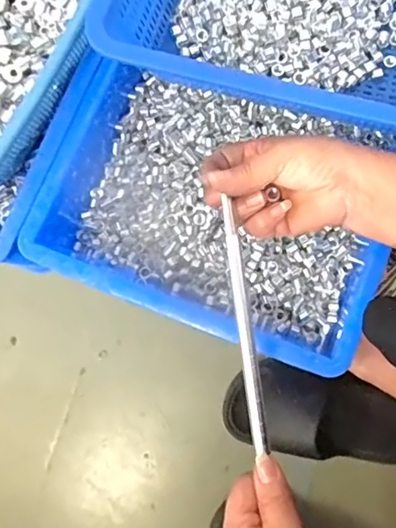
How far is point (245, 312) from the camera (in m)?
0.37
